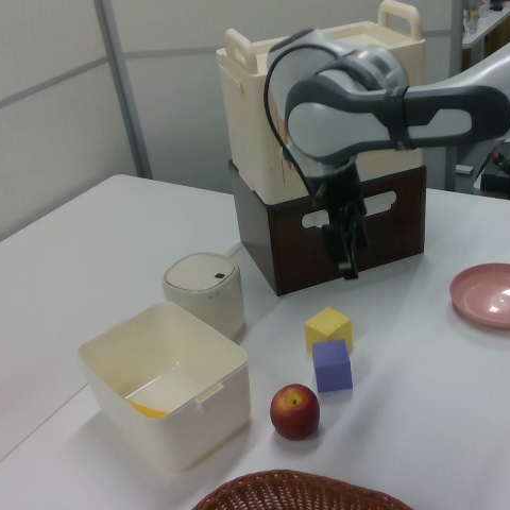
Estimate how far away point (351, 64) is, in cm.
75.8
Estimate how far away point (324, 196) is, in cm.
90.0
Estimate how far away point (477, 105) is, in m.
0.64
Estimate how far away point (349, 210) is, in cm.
94.1
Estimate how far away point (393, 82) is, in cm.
77.8
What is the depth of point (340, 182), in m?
0.89
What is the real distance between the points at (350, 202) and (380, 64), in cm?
20.5
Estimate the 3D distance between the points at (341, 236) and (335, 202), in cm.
4.9
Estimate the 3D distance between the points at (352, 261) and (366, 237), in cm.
9.4
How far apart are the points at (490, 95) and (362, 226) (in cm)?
40.3
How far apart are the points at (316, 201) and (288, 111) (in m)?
0.20
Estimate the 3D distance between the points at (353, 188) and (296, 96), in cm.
20.9
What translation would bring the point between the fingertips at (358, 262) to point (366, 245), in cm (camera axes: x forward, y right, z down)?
3.2, 1.5, -2.6
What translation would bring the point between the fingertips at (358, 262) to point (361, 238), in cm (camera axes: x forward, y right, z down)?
2.6, 0.7, -3.8
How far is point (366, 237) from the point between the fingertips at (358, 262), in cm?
4.8
